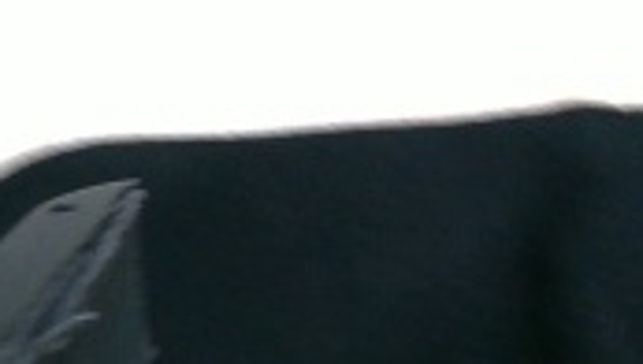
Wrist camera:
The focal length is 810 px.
the sock @ (380,343)–the spot at pixel (358,165) distance:
3.9 centimetres
depth to the sock @ (380,343):
15.8 centimetres
the spot at pixel (429,165) depth from viewpoint:
17.5 centimetres
camera depth of the spot at pixel (585,1):
19.6 centimetres
the spot at pixel (507,183) distance from viewpoint:
17.3 centimetres
camera depth of the spot at pixel (120,172):
17.1 centimetres
